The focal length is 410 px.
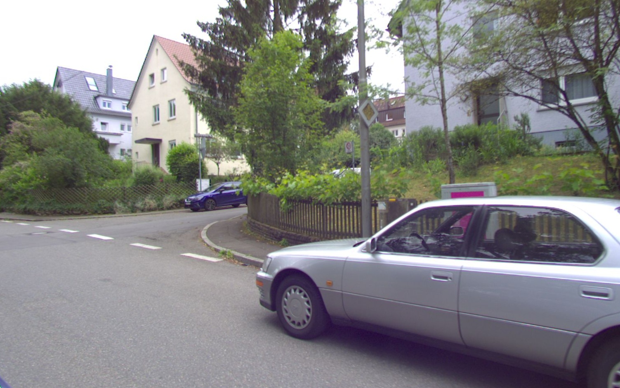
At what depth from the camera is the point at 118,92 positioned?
166 ft

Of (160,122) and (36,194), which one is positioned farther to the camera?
(160,122)

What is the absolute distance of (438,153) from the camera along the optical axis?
1382cm

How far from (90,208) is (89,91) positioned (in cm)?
3135

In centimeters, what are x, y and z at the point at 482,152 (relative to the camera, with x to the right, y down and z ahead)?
(525, -122, 1230)

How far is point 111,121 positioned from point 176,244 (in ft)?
137

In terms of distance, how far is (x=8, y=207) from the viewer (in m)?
26.0

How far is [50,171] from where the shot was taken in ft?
70.2

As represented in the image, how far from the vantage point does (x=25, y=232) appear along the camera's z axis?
48.9ft

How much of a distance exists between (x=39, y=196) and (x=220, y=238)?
16.9 metres

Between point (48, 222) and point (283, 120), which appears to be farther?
point (48, 222)

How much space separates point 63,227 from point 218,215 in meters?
5.99

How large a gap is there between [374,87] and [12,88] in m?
33.9

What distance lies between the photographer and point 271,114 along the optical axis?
1191 centimetres

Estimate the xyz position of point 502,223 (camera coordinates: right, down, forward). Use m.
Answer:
(1.47, 0.22, 3.10)

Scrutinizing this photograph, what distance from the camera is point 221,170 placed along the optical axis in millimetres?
30751

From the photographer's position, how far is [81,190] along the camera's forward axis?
23.0m

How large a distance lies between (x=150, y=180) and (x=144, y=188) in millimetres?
1196

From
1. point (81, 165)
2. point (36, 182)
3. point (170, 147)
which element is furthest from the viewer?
point (170, 147)

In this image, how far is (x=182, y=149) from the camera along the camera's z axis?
2574 cm

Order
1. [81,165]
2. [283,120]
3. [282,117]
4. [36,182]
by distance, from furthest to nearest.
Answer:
[36,182] > [81,165] > [283,120] > [282,117]

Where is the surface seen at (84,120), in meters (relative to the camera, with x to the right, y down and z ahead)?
(-19.95, -6.30, 37.04)

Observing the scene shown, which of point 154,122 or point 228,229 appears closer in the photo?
point 228,229
